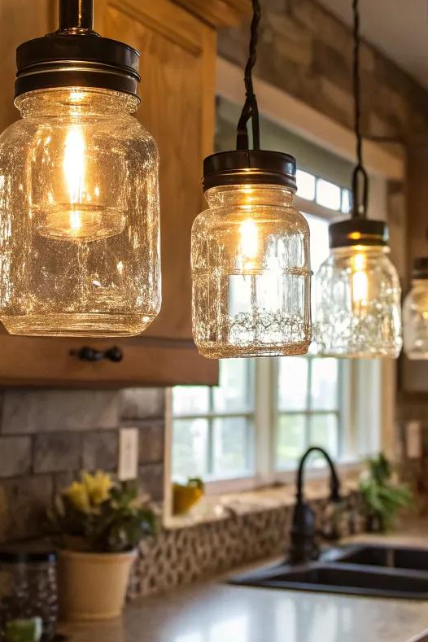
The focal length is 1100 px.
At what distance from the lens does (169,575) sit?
2.84 meters

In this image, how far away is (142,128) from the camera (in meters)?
0.96

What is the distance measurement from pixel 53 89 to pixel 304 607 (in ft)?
6.11

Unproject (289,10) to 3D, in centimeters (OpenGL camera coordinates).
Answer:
(25, 103, -364)

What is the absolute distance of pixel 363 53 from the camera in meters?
4.25

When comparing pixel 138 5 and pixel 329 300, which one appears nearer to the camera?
pixel 329 300

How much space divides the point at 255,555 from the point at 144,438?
2.22ft

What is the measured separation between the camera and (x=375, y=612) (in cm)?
248

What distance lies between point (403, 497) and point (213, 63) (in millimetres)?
1994

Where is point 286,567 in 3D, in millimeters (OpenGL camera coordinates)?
(206, -697, -3120)

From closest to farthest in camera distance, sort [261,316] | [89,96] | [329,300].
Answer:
[89,96] → [261,316] → [329,300]

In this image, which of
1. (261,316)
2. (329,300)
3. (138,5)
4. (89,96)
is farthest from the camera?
(138,5)

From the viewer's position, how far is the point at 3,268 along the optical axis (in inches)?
37.8

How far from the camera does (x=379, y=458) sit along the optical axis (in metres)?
3.98

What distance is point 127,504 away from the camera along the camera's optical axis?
2338mm

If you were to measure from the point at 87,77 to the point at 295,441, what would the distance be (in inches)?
122

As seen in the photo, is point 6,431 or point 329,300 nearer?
point 329,300

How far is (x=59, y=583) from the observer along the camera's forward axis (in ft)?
7.63

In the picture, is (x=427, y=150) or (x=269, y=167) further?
(x=427, y=150)

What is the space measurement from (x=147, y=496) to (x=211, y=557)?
376mm

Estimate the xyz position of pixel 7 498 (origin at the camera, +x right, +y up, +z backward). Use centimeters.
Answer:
(-43, -37, -231)

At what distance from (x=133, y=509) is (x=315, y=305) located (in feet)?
2.48

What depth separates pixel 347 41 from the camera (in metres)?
4.08
